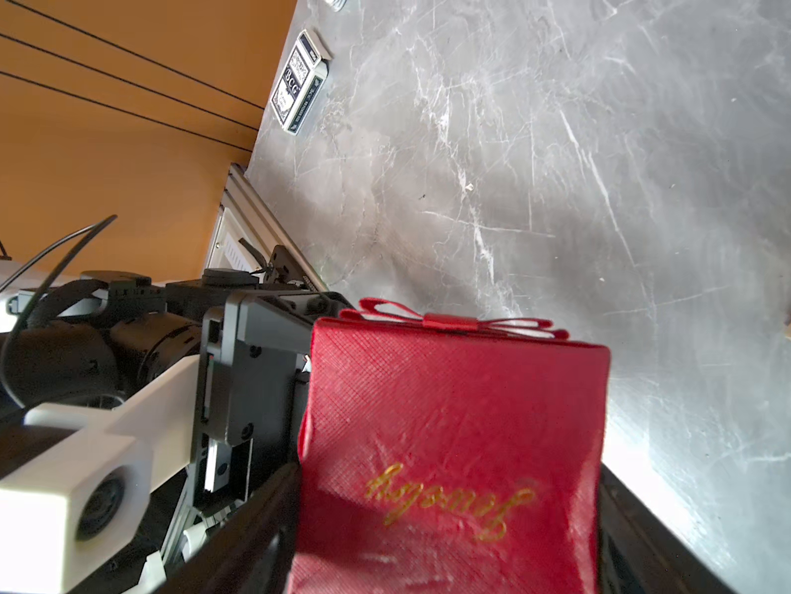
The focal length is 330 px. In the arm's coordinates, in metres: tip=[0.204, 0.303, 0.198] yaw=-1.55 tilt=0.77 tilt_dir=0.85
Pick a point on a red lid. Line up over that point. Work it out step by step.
Red lid: pixel (451, 412)
Spot straight below the gripper: (444, 481)
Error right in the image ≈ 0.007 m
Error up in the image ≈ 0.021 m
Image right, in the arm's axes = (cos(yaw), sin(yaw)) = (cos(-1.55), sin(-1.55)) = (0.021, -1.000)
Image up, in the arm's axes = (-sin(yaw), cos(yaw)) = (1.000, 0.021)
Move = error right × image right + error up × image up = 0.007 × (0.021, -1.000) + 0.021 × (1.000, 0.021) = (0.021, -0.007) m
Target = tip + move = (0.204, 0.303) + (0.021, -0.007) = (0.225, 0.296) m
Distance to move = √(0.021² + (-0.007)²) = 0.022 m
Lined up already (within 0.02 m)? 0.022 ≥ 0.02, so no
